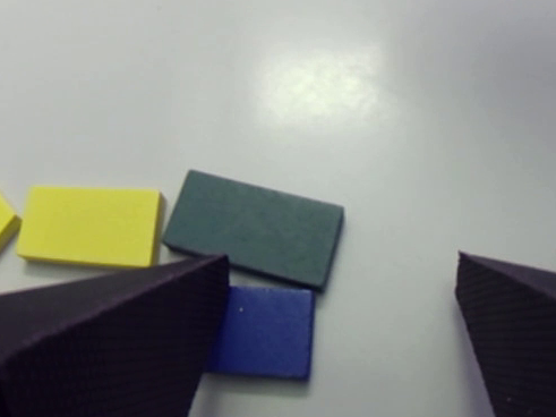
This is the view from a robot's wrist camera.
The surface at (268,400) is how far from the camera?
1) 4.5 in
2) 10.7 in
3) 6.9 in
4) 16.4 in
1) 4.5 in
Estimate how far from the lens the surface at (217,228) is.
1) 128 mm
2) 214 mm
1) 128 mm
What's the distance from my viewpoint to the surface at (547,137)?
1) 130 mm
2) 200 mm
1) 130 mm
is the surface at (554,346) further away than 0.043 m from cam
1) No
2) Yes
2) Yes
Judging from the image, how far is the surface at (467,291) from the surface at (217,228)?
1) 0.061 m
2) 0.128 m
1) 0.061 m
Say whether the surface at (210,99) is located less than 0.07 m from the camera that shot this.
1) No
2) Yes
1) No
